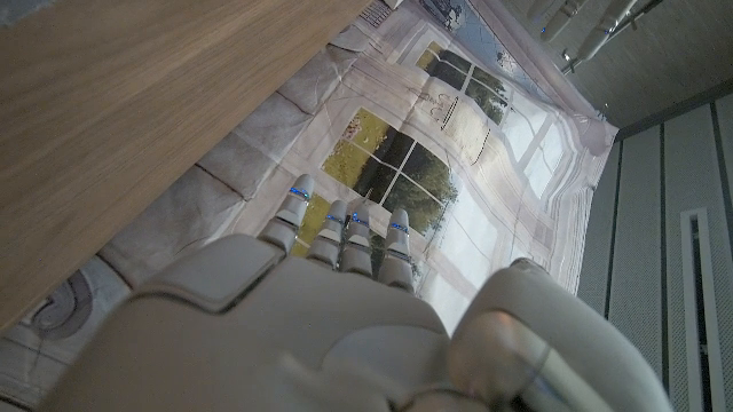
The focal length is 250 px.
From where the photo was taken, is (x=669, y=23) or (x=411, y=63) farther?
(x=669, y=23)

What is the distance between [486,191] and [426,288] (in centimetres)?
26.3

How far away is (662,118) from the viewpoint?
149.2cm

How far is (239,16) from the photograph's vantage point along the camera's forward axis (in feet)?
0.888

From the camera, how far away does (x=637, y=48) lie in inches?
51.49

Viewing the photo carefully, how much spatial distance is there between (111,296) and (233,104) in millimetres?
276

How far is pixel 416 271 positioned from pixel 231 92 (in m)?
0.368

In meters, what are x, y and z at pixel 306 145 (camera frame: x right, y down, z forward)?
(-0.112, -0.111, 0.443)

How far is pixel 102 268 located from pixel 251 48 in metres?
0.318

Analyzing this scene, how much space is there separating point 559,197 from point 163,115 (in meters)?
0.828

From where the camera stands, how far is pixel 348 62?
0.520m

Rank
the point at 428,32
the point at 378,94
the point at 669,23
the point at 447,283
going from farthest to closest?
the point at 669,23 → the point at 428,32 → the point at 378,94 → the point at 447,283

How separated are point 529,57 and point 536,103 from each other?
0.200 metres

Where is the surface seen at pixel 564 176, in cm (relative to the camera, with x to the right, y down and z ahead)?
(52.4, -9.6, 68.8)

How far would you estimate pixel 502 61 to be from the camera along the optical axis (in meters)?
0.758

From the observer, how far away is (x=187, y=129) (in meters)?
0.312

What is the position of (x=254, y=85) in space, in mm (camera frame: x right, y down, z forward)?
(-174, -180, 382)

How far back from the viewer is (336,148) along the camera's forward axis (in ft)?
1.497

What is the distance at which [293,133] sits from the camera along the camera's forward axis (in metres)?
0.442

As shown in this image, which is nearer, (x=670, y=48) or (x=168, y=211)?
(x=168, y=211)

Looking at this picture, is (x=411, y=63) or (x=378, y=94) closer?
(x=378, y=94)

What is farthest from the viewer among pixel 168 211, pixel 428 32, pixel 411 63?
pixel 428 32

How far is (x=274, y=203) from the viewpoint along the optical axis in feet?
1.337
